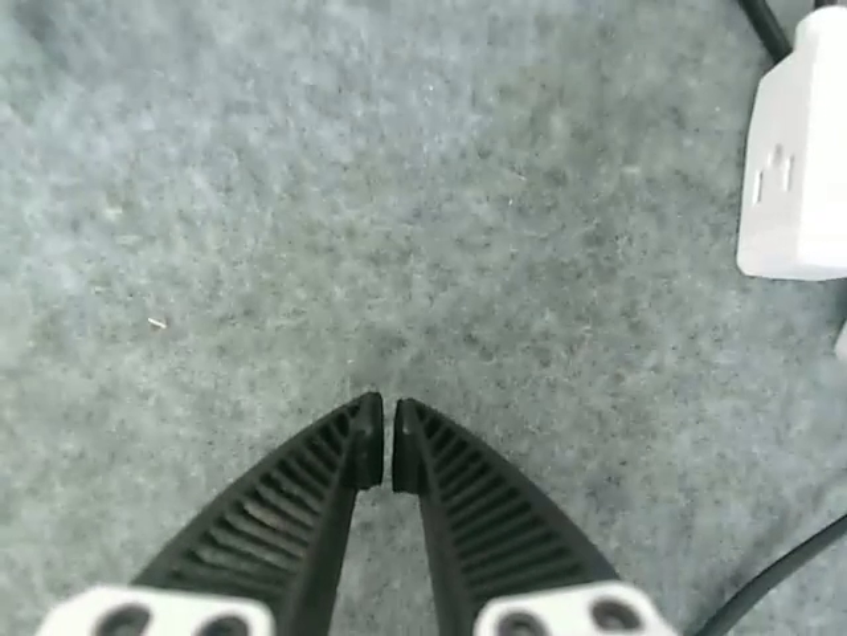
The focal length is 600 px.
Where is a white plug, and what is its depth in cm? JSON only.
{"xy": [792, 237], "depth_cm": 12.5}
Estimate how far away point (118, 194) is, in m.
0.133
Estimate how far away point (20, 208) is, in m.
0.131
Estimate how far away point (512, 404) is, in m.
0.139
